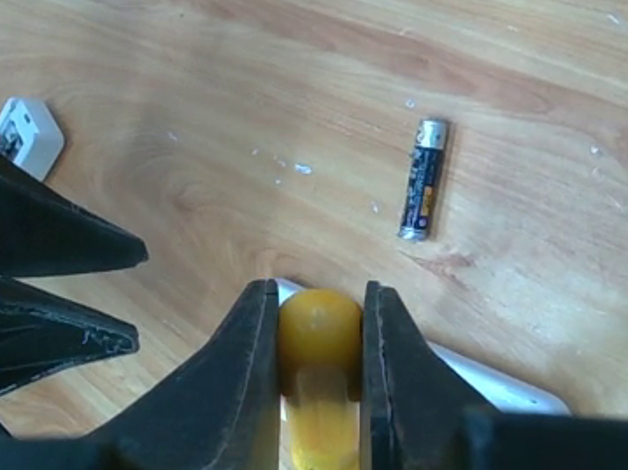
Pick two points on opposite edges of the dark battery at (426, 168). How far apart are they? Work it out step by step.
Actual size ~ 4.3 cm
Edges: (414, 241), (435, 120)
Size in pixels = sqrt((435 - 414)**2 + (241 - 120)**2) = 123 px
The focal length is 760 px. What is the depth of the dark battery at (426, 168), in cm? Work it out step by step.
Depth = focal length * actual size / size in pixels = 760 * 4.3 / 123 = 26.6 cm
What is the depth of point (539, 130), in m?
0.245
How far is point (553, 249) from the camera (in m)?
0.241
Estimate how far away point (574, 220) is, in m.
0.237
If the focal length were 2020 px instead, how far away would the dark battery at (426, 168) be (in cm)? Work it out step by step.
Depth = focal length * actual size / size in pixels = 2020 * 4.3 / 123 = 70.6 cm
